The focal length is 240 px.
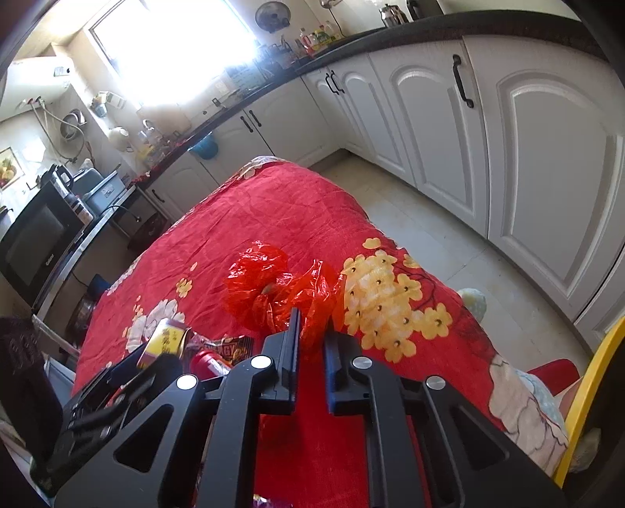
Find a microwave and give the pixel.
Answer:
(35, 242)

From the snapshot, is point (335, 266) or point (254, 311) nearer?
point (254, 311)

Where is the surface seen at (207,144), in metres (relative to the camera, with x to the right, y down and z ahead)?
(-0.616, -0.669, 1.217)

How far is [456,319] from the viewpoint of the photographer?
0.123 metres

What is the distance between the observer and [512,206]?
424 millimetres

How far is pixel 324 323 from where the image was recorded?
10.5 cm

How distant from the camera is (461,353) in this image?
10.7cm

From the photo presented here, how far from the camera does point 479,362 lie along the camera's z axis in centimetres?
10.1

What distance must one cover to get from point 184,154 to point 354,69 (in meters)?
1.119

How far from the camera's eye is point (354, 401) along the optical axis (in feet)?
0.213

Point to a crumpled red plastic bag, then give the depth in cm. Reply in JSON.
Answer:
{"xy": [270, 289], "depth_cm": 16.1}

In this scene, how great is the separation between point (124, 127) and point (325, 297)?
2.293 metres

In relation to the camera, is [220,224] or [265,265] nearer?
[265,265]

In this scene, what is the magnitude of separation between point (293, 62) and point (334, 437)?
6.312 feet

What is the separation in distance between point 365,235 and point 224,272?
0.176 meters

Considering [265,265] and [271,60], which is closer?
[265,265]

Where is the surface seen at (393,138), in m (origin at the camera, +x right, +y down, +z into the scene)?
(0.326, -0.469, 0.831)

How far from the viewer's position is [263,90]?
3.898 ft

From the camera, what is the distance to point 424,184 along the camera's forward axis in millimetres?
838
